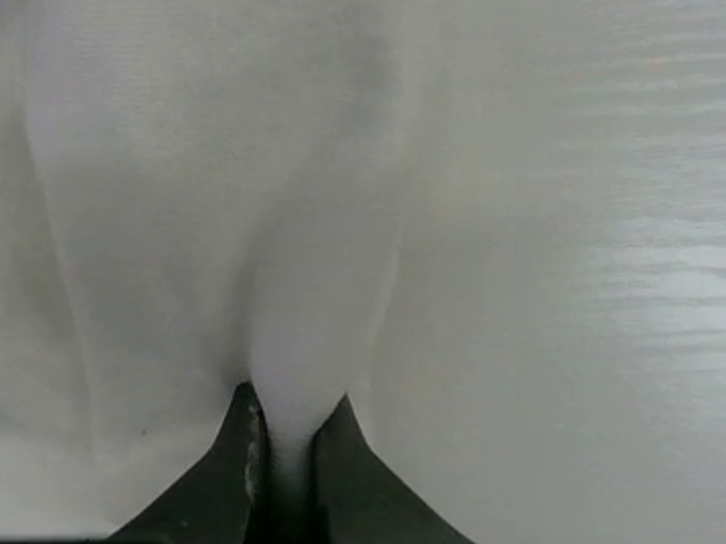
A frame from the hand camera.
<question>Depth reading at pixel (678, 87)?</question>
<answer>6 in</answer>
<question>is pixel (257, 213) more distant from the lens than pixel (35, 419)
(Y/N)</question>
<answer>N</answer>
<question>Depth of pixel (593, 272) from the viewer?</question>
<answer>6 in</answer>
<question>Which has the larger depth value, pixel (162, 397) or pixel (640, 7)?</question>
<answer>pixel (162, 397)</answer>
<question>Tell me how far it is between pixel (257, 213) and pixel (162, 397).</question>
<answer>2 in</answer>
